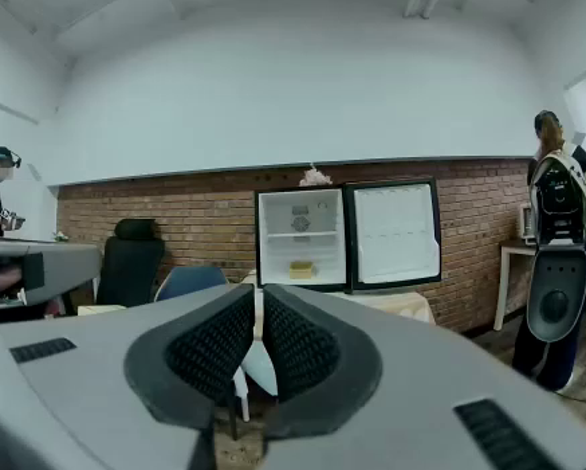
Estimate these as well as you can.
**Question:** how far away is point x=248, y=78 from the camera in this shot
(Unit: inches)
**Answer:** 41.9

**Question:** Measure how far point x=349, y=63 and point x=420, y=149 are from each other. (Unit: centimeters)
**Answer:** 73.9

